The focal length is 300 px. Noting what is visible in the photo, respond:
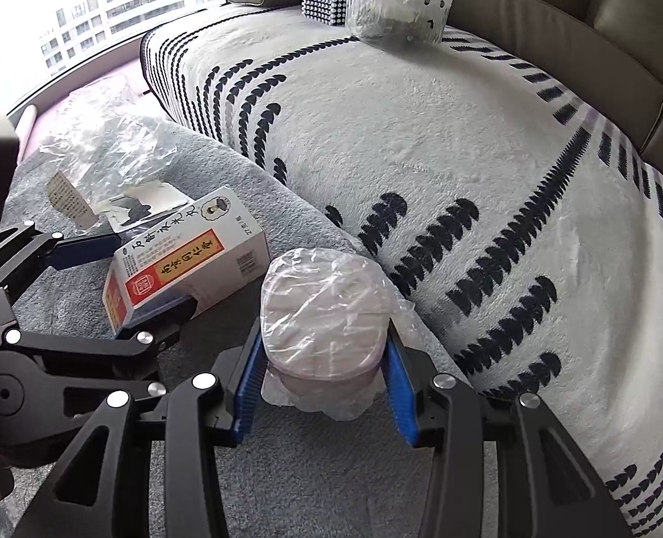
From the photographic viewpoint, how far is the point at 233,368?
3.37 inches

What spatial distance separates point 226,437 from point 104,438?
0.034 metres

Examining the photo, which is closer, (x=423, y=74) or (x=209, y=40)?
(x=423, y=74)

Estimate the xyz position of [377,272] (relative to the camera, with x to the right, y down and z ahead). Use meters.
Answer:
(0.018, 0.001, 0.114)

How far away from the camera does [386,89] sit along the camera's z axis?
298mm

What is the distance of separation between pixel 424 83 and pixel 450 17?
681 millimetres

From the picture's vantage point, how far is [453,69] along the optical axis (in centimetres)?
34.2

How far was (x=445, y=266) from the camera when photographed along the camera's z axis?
0.732 ft

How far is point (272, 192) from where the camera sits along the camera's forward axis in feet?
0.789

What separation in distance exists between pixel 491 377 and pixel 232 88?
1.511 ft

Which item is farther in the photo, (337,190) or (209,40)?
(209,40)

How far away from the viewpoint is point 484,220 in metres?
0.220

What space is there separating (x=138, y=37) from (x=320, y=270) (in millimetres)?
2665

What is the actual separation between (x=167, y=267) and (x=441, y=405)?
14.7 centimetres

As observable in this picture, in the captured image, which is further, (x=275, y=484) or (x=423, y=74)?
(x=423, y=74)

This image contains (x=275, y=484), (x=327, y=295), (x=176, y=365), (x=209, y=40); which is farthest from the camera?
(x=209, y=40)

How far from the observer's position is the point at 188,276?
0.146 meters

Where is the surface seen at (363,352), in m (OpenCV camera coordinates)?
(0.011, 0.028, 0.098)

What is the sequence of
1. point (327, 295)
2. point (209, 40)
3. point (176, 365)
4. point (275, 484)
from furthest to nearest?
point (209, 40) → point (176, 365) → point (275, 484) → point (327, 295)

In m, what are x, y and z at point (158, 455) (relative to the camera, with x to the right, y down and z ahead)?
(-0.100, 0.112, 0.128)

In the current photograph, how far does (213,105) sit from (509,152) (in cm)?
42.4

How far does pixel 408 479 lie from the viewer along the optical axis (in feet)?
0.454

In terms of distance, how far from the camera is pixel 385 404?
6.35 inches
